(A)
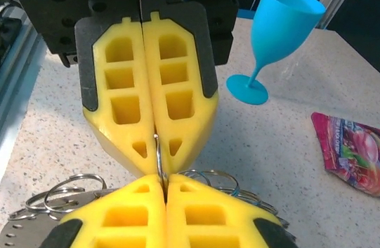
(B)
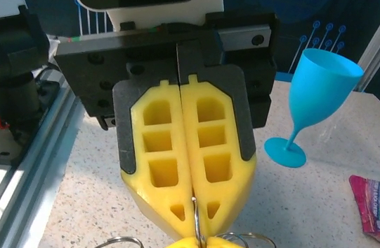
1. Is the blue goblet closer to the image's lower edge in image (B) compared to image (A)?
yes
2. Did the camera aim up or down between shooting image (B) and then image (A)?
down
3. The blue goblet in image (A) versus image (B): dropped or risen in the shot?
risen
